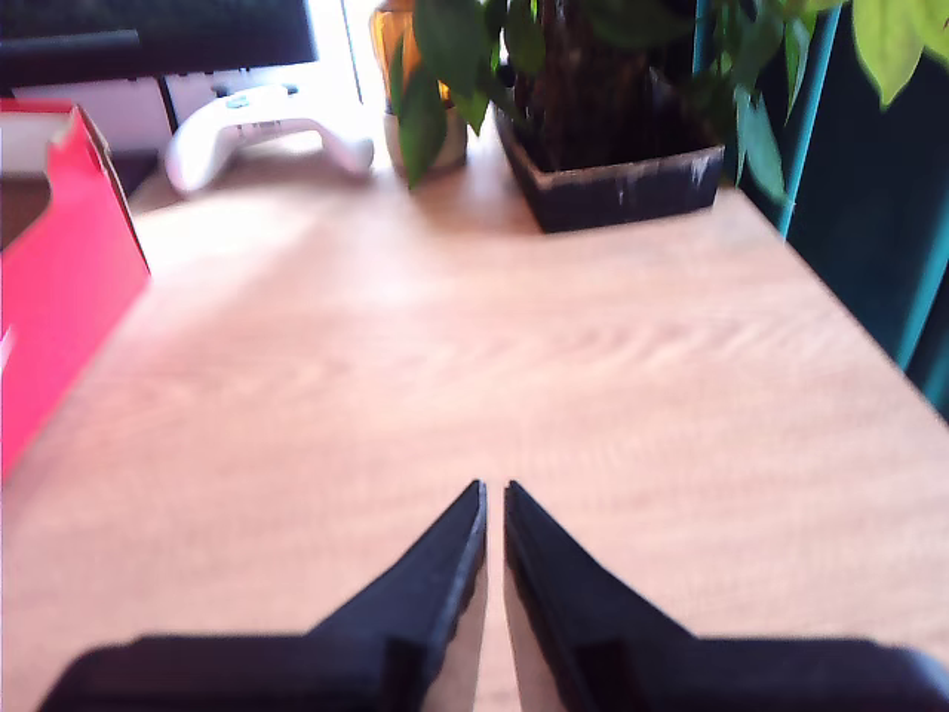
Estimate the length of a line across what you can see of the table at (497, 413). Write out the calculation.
Real size ≈ 41.2 cm
Endpoints: (42, 437), (917, 392)
Size in the image = √((917 - 42)² + (437 - 392)²) = 876 px
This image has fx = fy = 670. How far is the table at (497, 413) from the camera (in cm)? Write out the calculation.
Depth = focal length × real size / size in the image = 670 × 41.2 / 876 = 31.5 cm
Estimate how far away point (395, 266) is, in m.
0.422
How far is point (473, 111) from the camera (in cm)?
47.8
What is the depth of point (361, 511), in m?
0.283
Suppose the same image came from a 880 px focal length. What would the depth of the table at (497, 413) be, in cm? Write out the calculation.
Depth = focal length × real size / size in the image = 880 × 41.2 / 876 = 41.4 cm
